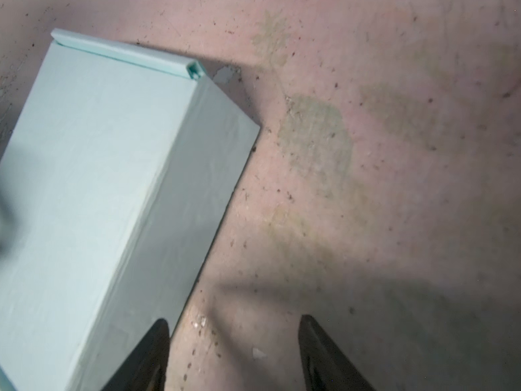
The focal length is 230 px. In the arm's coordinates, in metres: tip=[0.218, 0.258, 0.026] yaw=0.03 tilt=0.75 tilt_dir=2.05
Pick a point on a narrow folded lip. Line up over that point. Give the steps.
Narrow folded lip: at (127, 57)
Going straight down, the gripper lands at: (240, 319)
Error right in the image ~ -0.037 m
Error up in the image ~ 0.110 m
Image right, in the arm's axes = (cos(yaw), sin(yaw)) = (cos(0.03), sin(0.03)) = (1.000, 0.030)
Image up, in the arm's axes = (-sin(yaw), cos(yaw)) = (-0.030, 1.000)
Move = error right * image right + error up * image up = -0.037 * (1.000, 0.030) + 0.110 * (-0.030, 1.000) = (-0.040, 0.109) m
Target = tip + move = (0.218, 0.258) + (-0.040, 0.109) = (0.178, 0.367) m
Distance to move = sqrt((-0.040)**2 + 0.109**2) = 0.116 m
Lined up before moving (within 0.02 m)? 0.116 >= 0.02, so no
